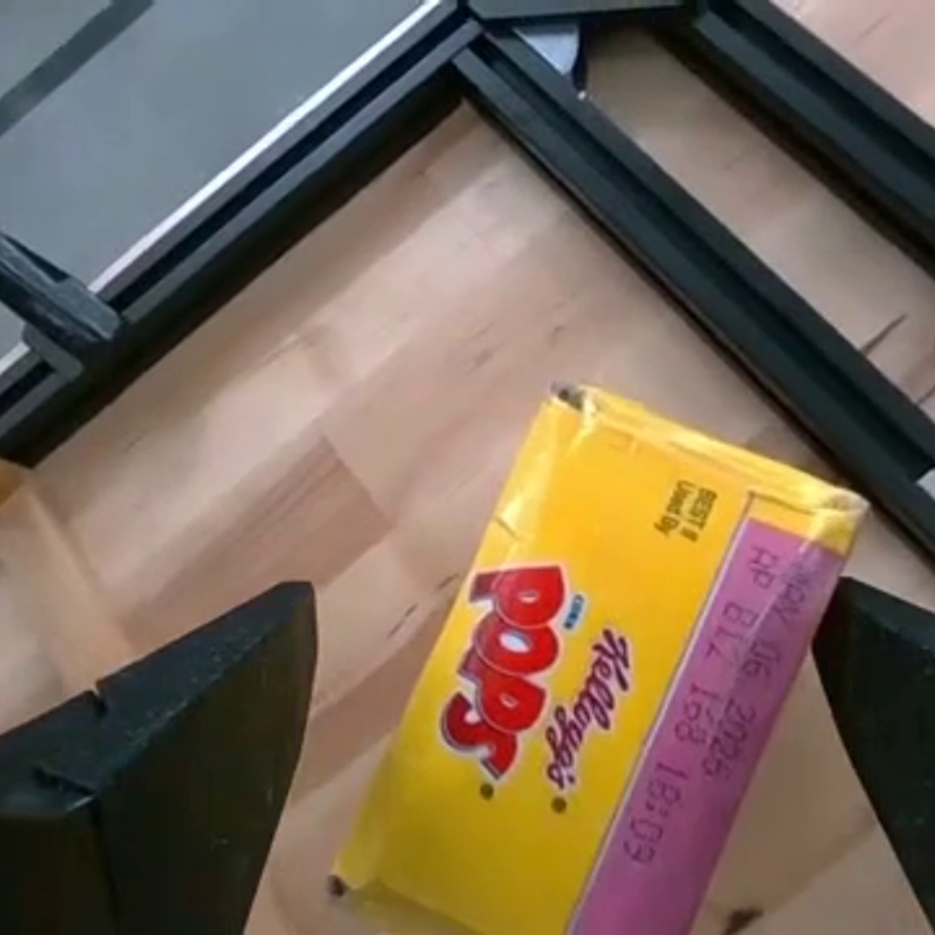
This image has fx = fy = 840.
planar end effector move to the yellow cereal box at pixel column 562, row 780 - 0.002 m to the left; 0.016 m down
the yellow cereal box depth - 0.103 m
